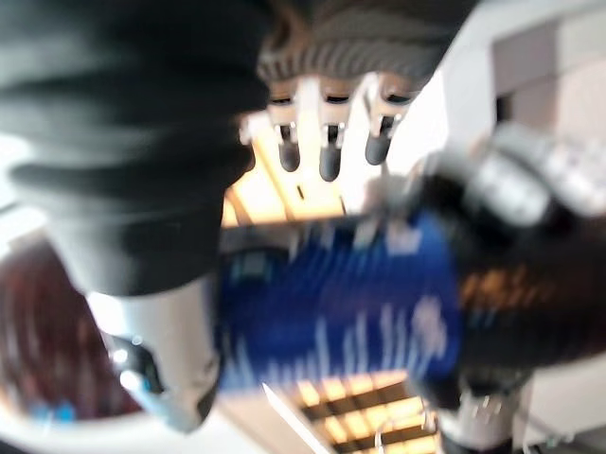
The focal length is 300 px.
**Question:** which one is more distant pixel 426,58 or pixel 200,252
**Answer:** pixel 426,58

**Question:** is pixel 456,155 further away than 6.8 cm from cam
True or false?
**Answer:** true

**Question:** Quick one: depth of pixel 453,193?
**Answer:** about 8.4 cm

**Question:** How far away does pixel 545,160 sit from the point where this was shot?
**Answer:** about 7.8 cm

**Question:** What's the camera's distance to pixel 239,246?
**Answer:** about 7.3 cm

